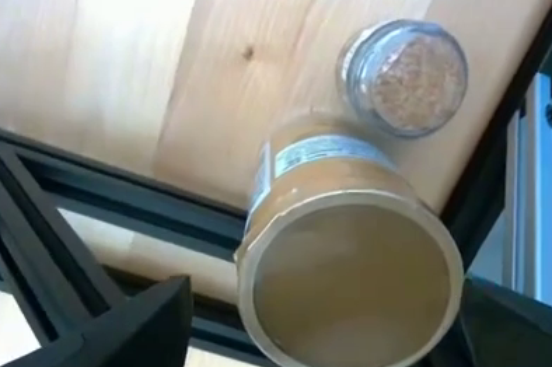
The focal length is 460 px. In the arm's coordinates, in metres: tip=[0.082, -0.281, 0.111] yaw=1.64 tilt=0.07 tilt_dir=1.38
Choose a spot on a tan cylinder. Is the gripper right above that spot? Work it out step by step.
Tan cylinder: pixel (348, 265)
Spot straight below the gripper: (311, 279)
Gap right in the picture ≈ 0.010 m
Gap up in the picture ≈ 0.003 m
Picture right, in the arm's axes = (cos(yaw), sin(yaw)) = (cos(1.64), sin(1.64)) = (-0.069, 0.998)
Picture up, in the arm's axes = (-sin(yaw), cos(yaw)) = (-0.998, -0.069)
Move = gap right · picture right + gap up · picture up = 0.010 · (-0.069, 0.998) + 0.003 · (-0.998, -0.069) = (-0.004, 0.010) m
New position = tip + move = (0.082, -0.281) + (-0.004, 0.010) = (0.078, -0.271) m
Length of the move = √((-0.004)² + 0.010²) = 0.011 m
Lined up (within 0.02 m)? 0.011 < 0.02, so yes
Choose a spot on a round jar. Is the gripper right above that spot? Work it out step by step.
Round jar: pixel (404, 76)
Spot straight below the gripper: (311, 279)
Gap right in the picture ≈ 0.037 m
Gap up in the picture ≈ 0.048 m
Picture right, in the arm's axes = (cos(yaw), sin(yaw)) = (cos(1.64), sin(1.64)) = (-0.069, 0.998)
Picture up, in the arm's axes = (-sin(yaw), cos(yaw)) = (-0.998, -0.069)
Move = gap right · picture right + gap up · picture up = 0.037 · (-0.069, 0.998) + 0.048 · (-0.998, -0.069) = (-0.050, 0.034) m
New position = tip + move = (0.082, -0.281) + (-0.050, 0.034) = (0.032, -0.247) m
Length of the move = √((-0.050)² + 0.034²) = 0.060 m
Lined up (within 0.02 m)? 0.060 ≥ 0.02, so no
